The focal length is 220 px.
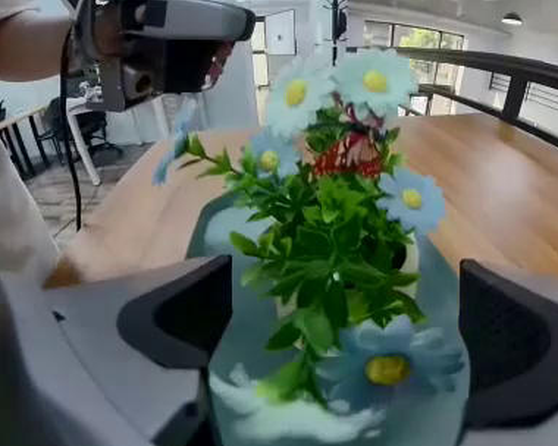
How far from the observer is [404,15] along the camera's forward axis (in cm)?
312.5

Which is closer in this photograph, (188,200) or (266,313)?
(266,313)

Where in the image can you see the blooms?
[411, 200]

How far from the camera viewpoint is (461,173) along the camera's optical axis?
0.917ft

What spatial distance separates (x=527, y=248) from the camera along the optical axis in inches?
6.23

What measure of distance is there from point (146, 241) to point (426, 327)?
0.295 metres

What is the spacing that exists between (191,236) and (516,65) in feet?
3.290

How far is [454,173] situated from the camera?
28.3cm

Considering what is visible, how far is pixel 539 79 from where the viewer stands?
277mm

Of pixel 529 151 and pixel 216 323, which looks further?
pixel 529 151

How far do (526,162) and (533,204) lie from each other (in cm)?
17.2

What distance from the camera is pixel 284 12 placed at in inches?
126.29

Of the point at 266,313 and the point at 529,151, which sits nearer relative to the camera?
the point at 266,313

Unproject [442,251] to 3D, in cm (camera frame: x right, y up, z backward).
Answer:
(16.4, -3.9, -19.4)

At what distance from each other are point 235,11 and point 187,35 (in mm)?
37

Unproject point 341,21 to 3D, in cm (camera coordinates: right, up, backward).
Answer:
(49.2, 189.5, -148.5)

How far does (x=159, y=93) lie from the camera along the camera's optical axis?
19.7 cm

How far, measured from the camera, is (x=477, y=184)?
0.254 meters
